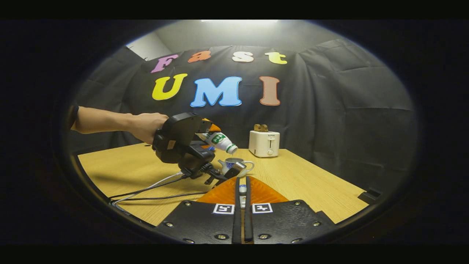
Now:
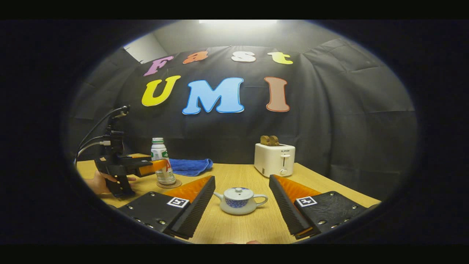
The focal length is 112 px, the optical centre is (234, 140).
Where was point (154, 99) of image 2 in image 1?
[164, 94]
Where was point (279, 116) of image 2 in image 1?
[271, 109]
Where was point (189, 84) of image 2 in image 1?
[195, 81]
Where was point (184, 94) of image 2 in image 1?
[192, 90]
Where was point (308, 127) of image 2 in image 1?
[296, 118]
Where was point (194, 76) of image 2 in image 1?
[199, 74]
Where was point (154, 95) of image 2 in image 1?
[163, 90]
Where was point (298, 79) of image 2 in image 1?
[291, 77]
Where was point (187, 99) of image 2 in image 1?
[194, 94]
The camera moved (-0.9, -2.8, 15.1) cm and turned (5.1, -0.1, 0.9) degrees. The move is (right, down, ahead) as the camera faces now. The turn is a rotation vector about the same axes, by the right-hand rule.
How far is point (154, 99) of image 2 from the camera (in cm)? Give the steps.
In image 1: (164, 94)
Lens distortion: too large to triangulate
Depth by eye: about 55.2 cm
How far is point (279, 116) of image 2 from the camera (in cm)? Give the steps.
In image 1: (271, 109)
Lens distortion: too large to triangulate
Depth by eye: about 60.9 cm
